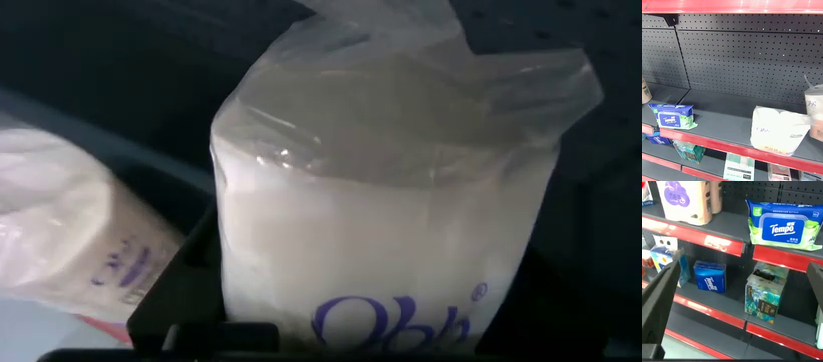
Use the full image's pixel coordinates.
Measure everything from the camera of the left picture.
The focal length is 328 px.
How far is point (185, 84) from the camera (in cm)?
40.5
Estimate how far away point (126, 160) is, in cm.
35.6
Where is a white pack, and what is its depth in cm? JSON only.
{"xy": [70, 241], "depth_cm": 13.6}
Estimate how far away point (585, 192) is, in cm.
33.2
